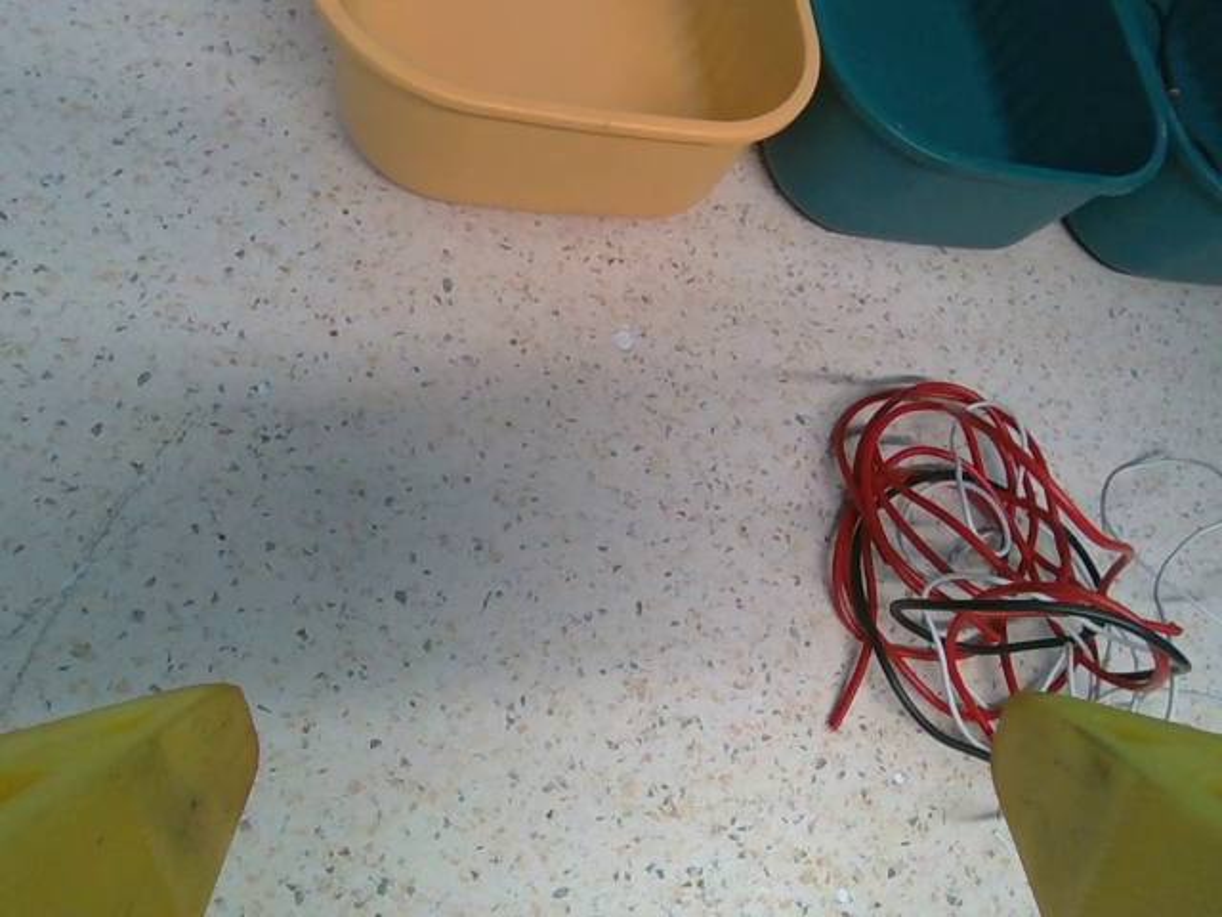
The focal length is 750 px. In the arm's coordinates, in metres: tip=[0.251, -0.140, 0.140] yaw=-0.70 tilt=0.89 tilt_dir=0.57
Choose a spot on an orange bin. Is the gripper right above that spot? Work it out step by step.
Orange bin: at (638, 81)
Spot straight below the gripper: (466, 735)
Error right in the image ≈ 0.050 m
Error up in the image ≈ 0.251 m
Image right, in the arm's axes = (cos(yaw), sin(yaw)) = (cos(-0.70), sin(-0.70)) = (0.765, -0.644)
Image up, in the arm's axes = (-sin(yaw), cos(yaw)) = (0.644, 0.765)
Move = error right · image right + error up · image up = 0.050 · (0.765, -0.644) + 0.251 · (0.644, 0.765) = (0.200, 0.160) m
New position = tip + move = (0.251, -0.140) + (0.200, 0.160) = (0.451, 0.020) m
Length of the move = √(0.200² + 0.160²) = 0.256 m
Lined up (within 0.02 m)? 0.256 ≥ 0.02, so no
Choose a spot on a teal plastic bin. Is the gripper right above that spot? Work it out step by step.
Teal plastic bin: at (965, 123)
Spot straight below the gripper: (466, 735)
Error right in the image ≈ 0.218 m
Error up in the image ≈ 0.281 m
Image right, in the arm's axes = (cos(yaw), sin(yaw)) = (cos(-0.70), sin(-0.70)) = (0.765, -0.644)
Image up, in the arm's axes = (-sin(yaw), cos(yaw)) = (0.644, 0.765)
Move = error right · image right + error up · image up = 0.218 · (0.765, -0.644) + 0.281 · (0.644, 0.765) = (0.348, 0.075) m
New position = tip + move = (0.251, -0.140) + (0.348, 0.075) = (0.599, -0.065) m
Length of the move = √(0.348² + 0.075²) = 0.356 m
Lined up (within 0.02 m)? 0.356 ≥ 0.02, so no
